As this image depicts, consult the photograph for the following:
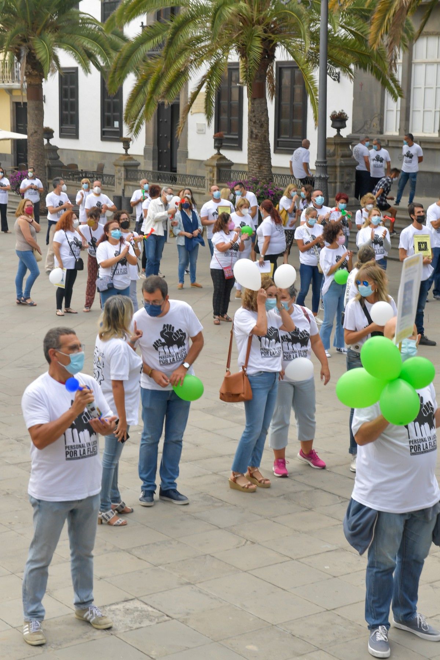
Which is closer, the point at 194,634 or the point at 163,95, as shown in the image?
the point at 194,634

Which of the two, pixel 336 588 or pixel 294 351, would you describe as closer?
pixel 336 588

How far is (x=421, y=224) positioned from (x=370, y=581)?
8.69 meters

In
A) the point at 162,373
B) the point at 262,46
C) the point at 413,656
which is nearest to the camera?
the point at 413,656

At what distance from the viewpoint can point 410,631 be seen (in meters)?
5.07

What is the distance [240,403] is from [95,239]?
18.9 ft

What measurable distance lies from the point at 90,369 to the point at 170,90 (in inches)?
389

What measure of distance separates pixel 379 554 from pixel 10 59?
85.2 feet

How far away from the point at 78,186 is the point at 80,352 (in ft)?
89.9

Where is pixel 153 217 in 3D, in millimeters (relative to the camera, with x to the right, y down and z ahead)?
(-1166, -1958, 15992)

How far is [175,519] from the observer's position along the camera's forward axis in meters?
6.83

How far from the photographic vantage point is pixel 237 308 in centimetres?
1505

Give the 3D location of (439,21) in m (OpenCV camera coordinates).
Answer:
(5.57, -7.83, 23.31)

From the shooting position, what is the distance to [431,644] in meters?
4.98

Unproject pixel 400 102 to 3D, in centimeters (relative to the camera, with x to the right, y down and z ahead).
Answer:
(477, -602, 2431)

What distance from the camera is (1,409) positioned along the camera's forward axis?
9727 mm

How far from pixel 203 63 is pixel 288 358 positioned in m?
13.8

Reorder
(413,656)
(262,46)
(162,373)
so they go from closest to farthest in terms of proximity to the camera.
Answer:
(413,656) < (162,373) < (262,46)

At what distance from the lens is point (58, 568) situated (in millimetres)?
5938

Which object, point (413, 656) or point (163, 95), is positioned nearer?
point (413, 656)

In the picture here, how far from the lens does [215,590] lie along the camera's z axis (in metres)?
5.64

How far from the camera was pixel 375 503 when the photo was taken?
4781 mm

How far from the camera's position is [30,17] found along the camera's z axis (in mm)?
26984
